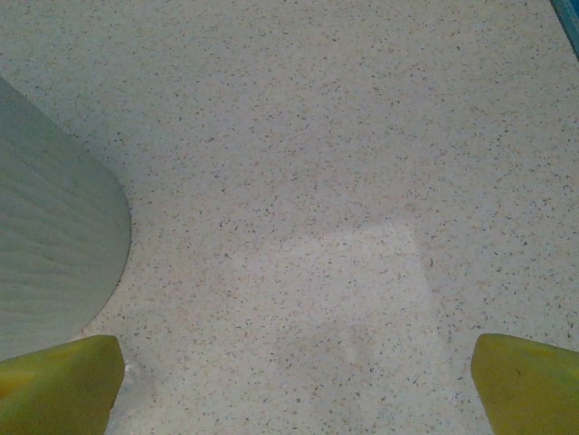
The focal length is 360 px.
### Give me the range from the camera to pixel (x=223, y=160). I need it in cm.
Somewhere near 37.1 cm.

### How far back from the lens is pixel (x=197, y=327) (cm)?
32.5 cm or so.

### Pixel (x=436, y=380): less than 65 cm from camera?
yes

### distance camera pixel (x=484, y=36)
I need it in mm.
Approximately 384 mm.

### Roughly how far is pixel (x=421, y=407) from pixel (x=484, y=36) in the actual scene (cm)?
It's about 38.2 cm.

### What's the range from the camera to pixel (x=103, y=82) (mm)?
416 mm from the camera.

